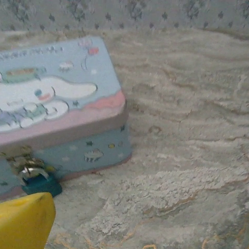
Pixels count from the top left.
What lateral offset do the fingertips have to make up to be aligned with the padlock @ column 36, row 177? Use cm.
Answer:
9.8 cm left
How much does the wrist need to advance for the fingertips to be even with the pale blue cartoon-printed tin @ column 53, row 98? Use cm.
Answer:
around 8.6 cm
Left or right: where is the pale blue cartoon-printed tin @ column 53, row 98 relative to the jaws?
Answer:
left
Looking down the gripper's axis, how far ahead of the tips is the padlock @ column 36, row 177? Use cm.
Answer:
around 6.4 cm
